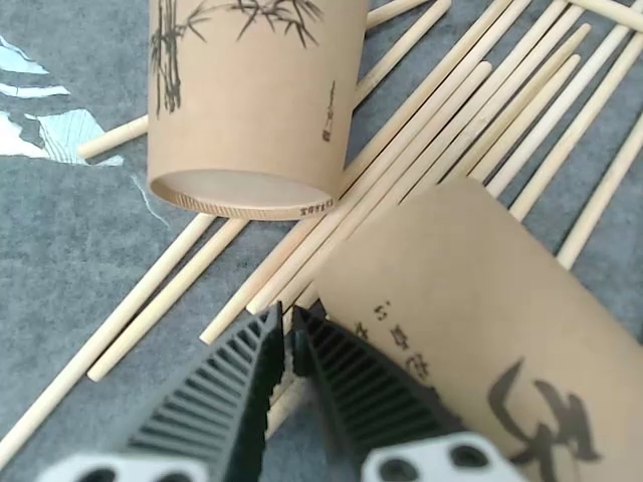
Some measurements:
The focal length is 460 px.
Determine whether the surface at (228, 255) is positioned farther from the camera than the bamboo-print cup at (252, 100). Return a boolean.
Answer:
True
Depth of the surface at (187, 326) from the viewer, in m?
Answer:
0.138
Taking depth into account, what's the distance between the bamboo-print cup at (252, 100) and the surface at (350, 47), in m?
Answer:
0.029
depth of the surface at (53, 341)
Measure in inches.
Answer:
5.3
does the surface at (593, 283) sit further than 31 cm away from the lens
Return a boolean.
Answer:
False
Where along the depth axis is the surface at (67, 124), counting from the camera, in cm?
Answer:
14.7
